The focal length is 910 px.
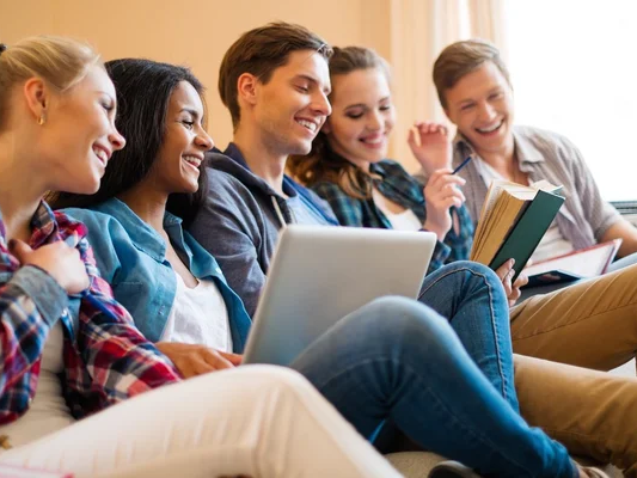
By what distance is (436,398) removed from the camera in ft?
3.60

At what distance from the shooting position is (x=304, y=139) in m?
2.02

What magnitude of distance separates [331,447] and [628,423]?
2.29ft

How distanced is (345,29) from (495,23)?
541mm

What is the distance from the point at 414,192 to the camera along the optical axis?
2394mm

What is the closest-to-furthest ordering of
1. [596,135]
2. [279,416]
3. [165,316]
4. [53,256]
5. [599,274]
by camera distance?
[279,416] < [53,256] < [165,316] < [599,274] < [596,135]

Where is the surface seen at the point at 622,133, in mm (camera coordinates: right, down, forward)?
(1083, -377, 3253)

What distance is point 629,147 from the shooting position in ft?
10.7

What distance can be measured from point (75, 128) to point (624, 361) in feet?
3.86

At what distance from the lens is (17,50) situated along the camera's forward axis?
1.25 metres

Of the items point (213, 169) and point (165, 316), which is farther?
point (213, 169)

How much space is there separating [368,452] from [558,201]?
96cm

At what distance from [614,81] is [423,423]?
2.44 metres

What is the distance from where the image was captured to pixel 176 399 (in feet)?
3.24

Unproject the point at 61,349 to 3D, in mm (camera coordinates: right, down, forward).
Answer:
(-348, 150, 1231)

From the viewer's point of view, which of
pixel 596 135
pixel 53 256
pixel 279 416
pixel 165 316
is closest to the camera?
pixel 279 416

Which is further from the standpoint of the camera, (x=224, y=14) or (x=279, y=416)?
(x=224, y=14)

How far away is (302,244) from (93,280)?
36 centimetres

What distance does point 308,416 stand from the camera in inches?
37.2

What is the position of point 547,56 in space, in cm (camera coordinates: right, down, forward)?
(83, -66, 328)

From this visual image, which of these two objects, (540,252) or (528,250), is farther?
(540,252)

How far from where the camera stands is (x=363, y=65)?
2.35m

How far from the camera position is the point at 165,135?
1.60 metres
